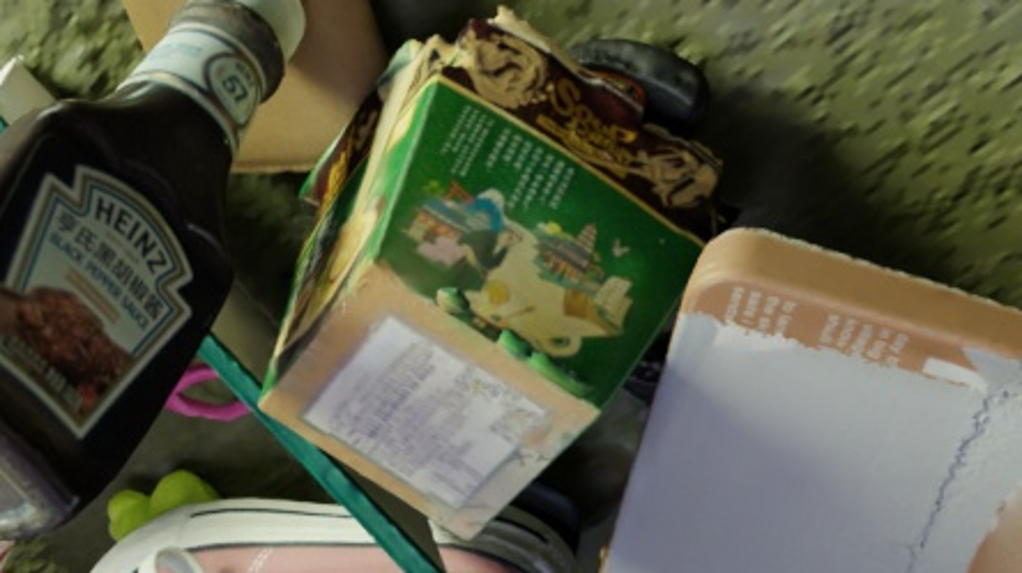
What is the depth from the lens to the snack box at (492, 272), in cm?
63.3
